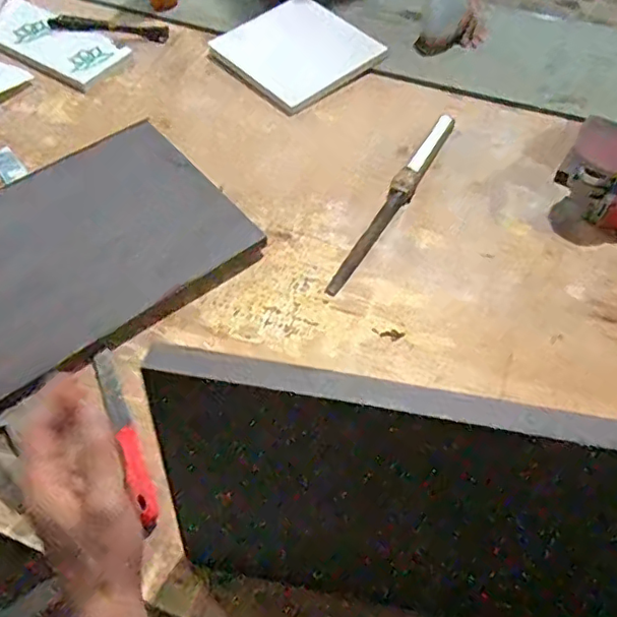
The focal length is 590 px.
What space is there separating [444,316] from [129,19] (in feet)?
2.714

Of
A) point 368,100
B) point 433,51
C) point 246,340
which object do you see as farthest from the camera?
point 433,51

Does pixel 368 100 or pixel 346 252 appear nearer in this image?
pixel 346 252

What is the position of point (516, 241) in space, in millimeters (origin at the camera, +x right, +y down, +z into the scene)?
(289, -94, 829)

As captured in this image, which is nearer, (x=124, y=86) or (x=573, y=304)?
(x=573, y=304)

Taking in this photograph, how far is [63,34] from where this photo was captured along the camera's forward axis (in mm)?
1054

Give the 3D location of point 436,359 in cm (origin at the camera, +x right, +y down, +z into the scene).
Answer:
(15.7, 6.2, 73.6)

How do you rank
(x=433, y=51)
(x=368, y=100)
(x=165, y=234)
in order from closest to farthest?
(x=165, y=234) → (x=368, y=100) → (x=433, y=51)

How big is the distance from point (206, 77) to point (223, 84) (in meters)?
0.035

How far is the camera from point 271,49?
3.389 feet

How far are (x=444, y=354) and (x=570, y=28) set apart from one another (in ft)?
2.237

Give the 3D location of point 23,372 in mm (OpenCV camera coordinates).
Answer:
(-354, 79, 732)

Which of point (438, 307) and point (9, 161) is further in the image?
point (9, 161)

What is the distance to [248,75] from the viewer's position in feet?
3.356

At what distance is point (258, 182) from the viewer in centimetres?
86.9

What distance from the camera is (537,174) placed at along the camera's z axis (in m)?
0.938

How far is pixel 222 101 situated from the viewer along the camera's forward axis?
39.02 inches

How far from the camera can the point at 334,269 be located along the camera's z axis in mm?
801

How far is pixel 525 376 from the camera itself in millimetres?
734

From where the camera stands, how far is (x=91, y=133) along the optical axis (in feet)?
3.100

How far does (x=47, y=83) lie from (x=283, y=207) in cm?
49.8

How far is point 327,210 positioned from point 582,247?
0.364 meters

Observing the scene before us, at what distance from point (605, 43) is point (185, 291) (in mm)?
847
